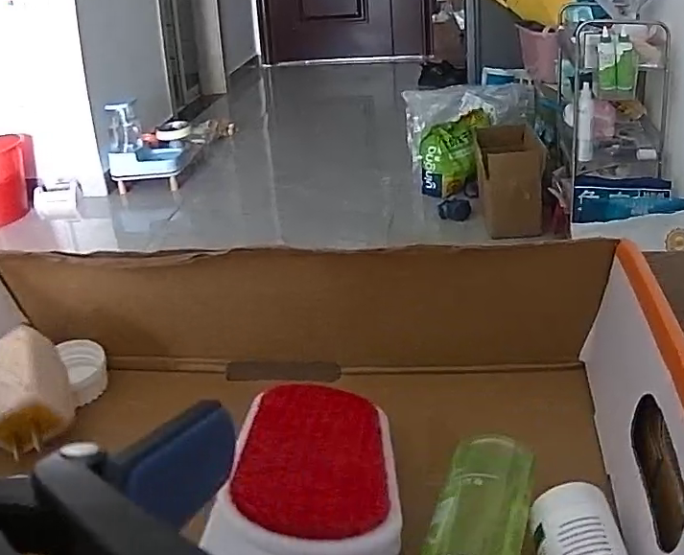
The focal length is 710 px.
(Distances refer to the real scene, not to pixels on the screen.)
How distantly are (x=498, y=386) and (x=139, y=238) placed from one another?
2.29 m

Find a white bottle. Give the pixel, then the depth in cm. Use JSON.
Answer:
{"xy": [580, 540], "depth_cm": 21.1}

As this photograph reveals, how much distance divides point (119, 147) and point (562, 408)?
9.134ft

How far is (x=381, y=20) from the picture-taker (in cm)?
444.3

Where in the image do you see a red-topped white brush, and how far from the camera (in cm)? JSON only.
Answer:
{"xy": [311, 489], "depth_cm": 20.6}

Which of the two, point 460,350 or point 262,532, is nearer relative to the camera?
point 262,532

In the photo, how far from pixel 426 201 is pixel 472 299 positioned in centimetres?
217.6

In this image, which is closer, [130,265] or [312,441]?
[312,441]

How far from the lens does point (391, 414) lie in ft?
1.05

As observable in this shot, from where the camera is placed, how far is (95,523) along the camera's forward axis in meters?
0.07

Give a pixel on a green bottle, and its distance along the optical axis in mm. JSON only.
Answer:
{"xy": [476, 516], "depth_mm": 223}

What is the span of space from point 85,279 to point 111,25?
277.0cm

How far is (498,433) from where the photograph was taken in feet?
0.99

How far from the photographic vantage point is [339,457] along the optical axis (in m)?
0.23

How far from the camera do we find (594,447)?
0.28 metres

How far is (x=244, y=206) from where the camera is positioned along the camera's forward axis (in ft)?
8.54

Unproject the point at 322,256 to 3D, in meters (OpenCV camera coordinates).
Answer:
(-0.009, -0.009, 0.324)

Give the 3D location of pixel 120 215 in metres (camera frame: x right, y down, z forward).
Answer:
(-0.860, -0.229, 2.659)

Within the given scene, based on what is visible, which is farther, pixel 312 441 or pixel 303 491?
pixel 312 441

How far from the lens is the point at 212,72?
392.9 centimetres
